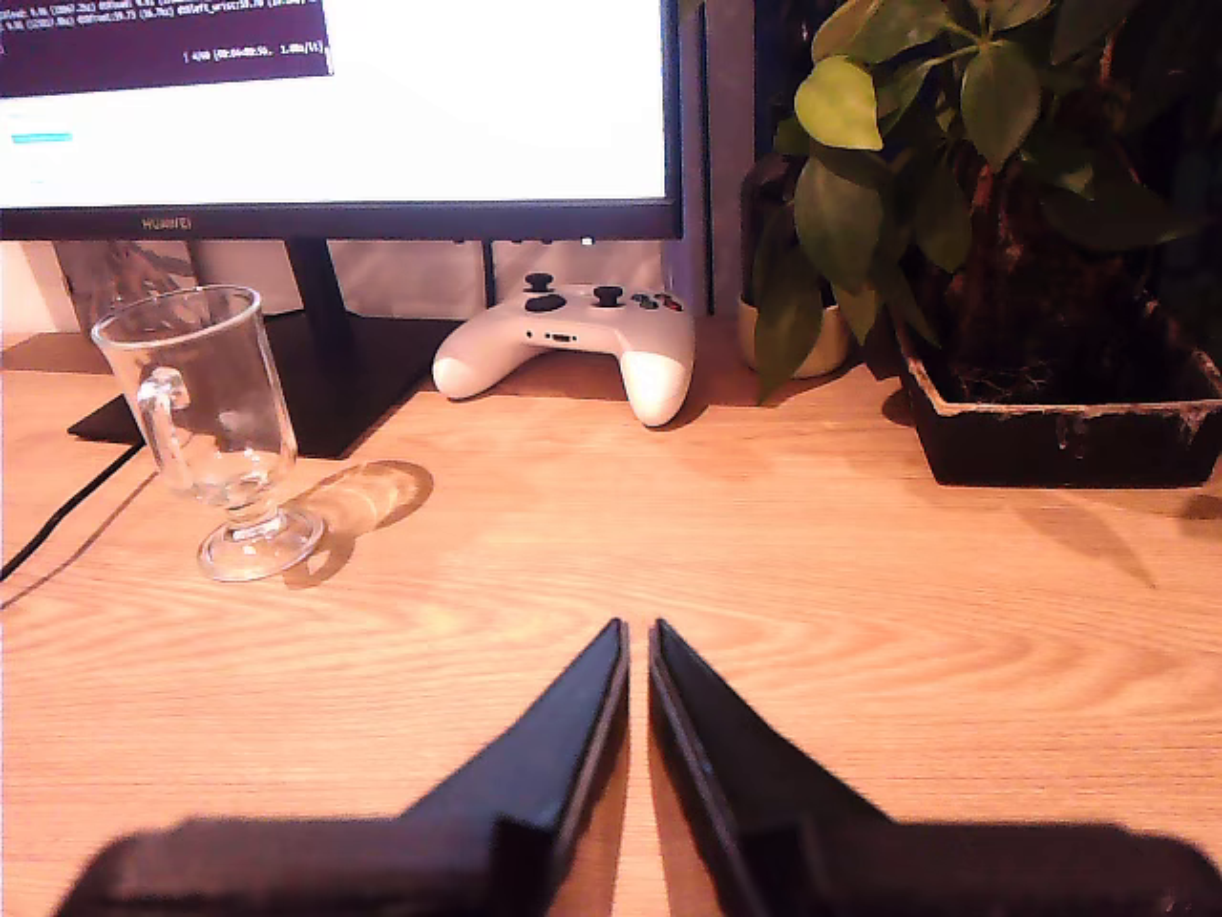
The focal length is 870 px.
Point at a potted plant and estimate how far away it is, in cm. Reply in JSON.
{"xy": [936, 161], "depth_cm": 43.5}
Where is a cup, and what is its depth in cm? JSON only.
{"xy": [188, 354], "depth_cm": 32.7}
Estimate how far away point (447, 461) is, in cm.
45.1
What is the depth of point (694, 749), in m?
0.091
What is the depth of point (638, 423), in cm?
48.4
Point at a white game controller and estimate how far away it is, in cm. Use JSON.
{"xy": [646, 329], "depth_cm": 50.7}
